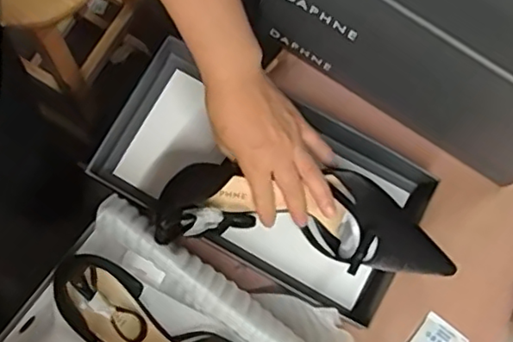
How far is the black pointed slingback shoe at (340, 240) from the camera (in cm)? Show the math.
Edge pixels: (152, 211), (450, 259)
True size across the view ≈ 27.8 cm
Size in pixels = √((450 − 152)² + (259 − 211)²) = 302 px
Focal length ≈ 600 px
Depth = focal length × true size ÷ size in pixels = 600 × 27.8 ÷ 302 = 55.2 cm
